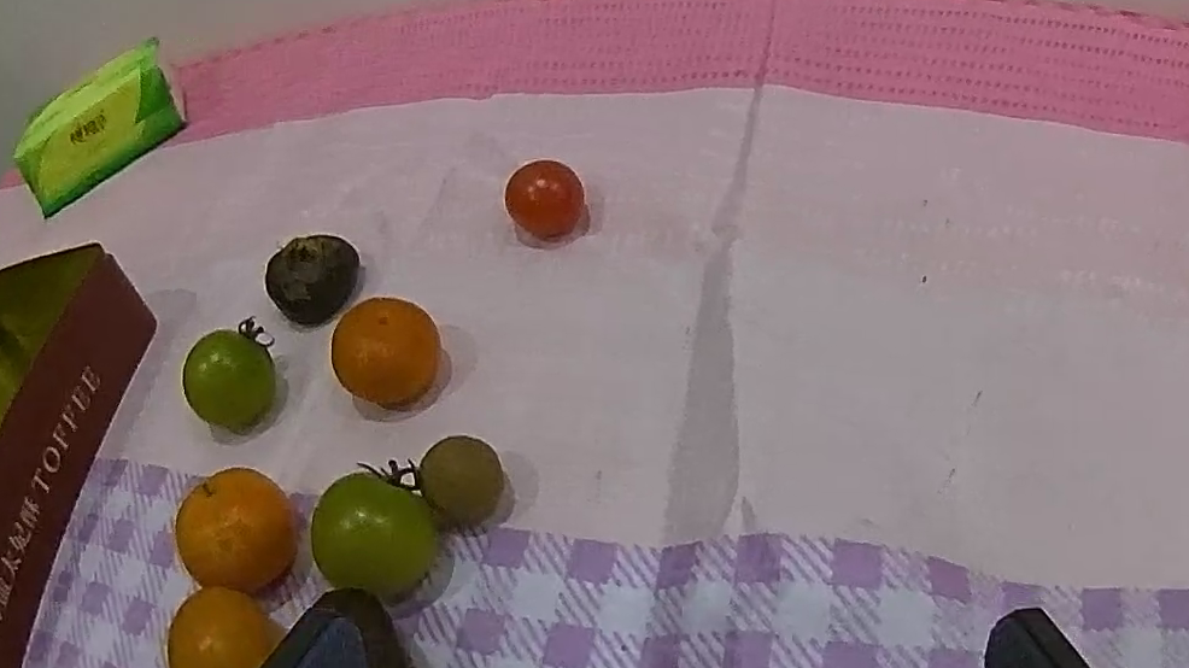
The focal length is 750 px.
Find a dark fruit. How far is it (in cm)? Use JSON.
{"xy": [314, 273], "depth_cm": 26.5}
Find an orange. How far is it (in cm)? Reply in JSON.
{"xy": [387, 349], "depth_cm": 22.7}
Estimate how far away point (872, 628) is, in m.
0.17
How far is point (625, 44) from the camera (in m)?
0.40
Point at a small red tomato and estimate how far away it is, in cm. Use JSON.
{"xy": [542, 197], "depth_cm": 27.4}
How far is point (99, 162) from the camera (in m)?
0.40
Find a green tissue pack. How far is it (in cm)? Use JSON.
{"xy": [112, 115], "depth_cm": 38.3}
